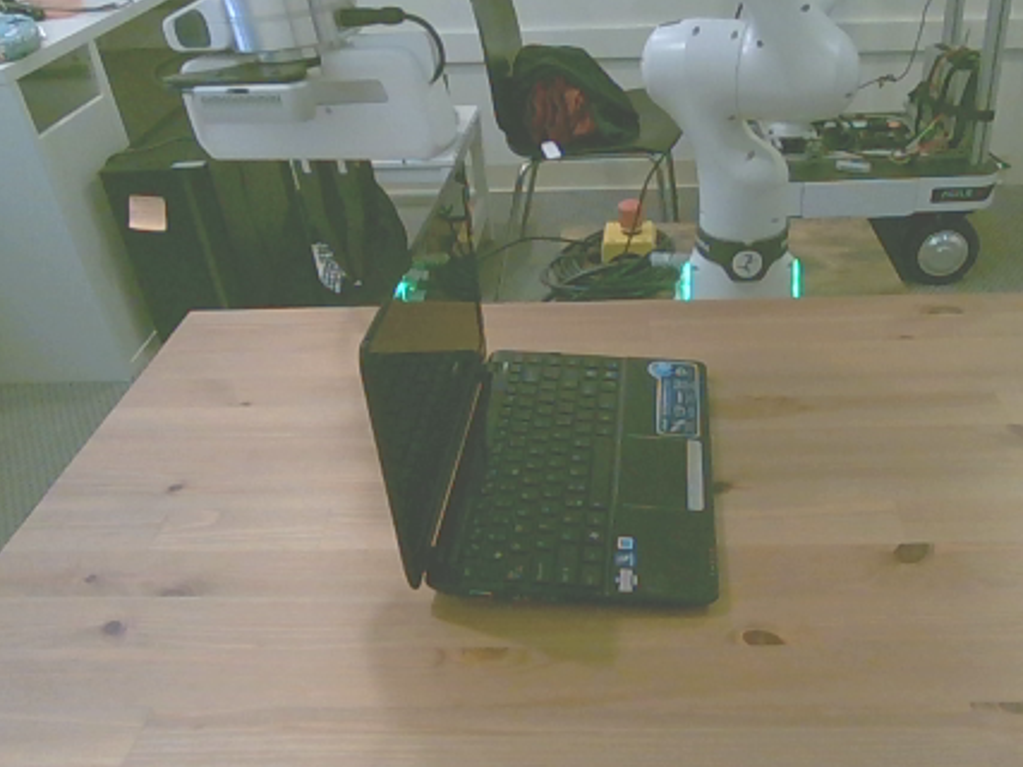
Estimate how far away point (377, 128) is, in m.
0.63
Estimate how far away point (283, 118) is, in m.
0.65
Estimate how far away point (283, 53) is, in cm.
61.1
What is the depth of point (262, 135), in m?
0.66
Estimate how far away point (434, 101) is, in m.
0.62
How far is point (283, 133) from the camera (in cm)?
65.7
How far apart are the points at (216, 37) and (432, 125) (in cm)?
14.9
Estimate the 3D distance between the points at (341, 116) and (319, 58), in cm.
3.8
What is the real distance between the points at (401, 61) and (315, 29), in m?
0.06
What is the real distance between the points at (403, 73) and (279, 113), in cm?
10.9
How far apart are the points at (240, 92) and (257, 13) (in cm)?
8.4
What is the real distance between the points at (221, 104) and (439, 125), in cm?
16.5
